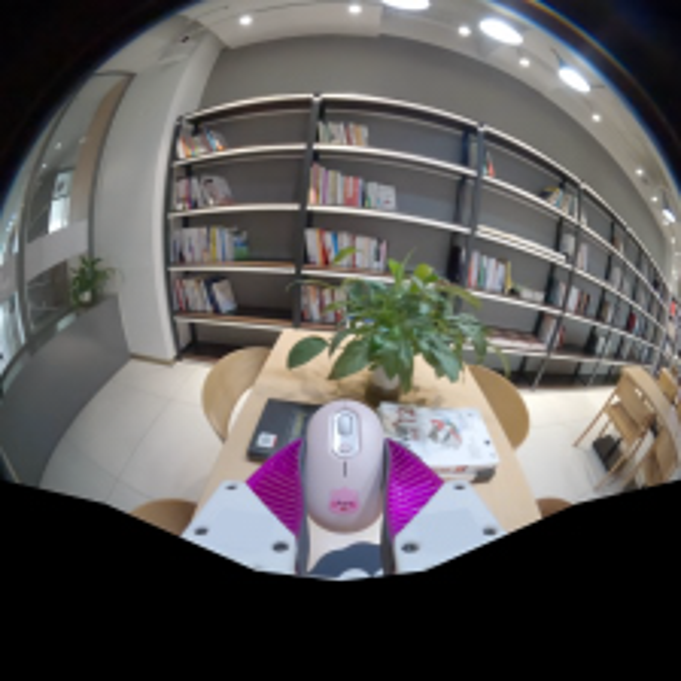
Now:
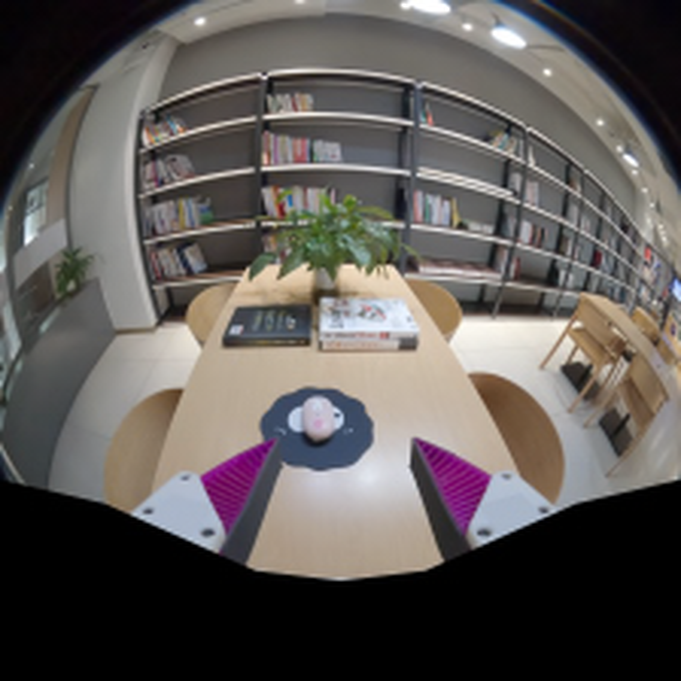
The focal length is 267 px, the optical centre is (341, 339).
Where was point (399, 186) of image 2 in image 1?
[454, 244]
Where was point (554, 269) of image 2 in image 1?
[593, 336]
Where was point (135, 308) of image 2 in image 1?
[153, 336]
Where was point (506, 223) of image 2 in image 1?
[555, 290]
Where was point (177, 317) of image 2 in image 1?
[198, 355]
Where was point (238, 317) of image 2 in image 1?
[270, 418]
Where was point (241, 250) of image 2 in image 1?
[277, 296]
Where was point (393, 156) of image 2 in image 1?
[450, 208]
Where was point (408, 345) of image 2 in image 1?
[484, 476]
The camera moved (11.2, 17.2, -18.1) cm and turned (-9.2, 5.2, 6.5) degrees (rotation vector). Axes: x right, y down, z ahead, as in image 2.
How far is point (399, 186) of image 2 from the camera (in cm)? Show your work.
Match in image 1: (454, 244)
Lens distortion: too large to triangulate
Depth: about 190.9 cm
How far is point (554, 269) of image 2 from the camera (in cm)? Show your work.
Match in image 1: (593, 336)
Lens distortion: too large to triangulate
Depth: about 235.3 cm
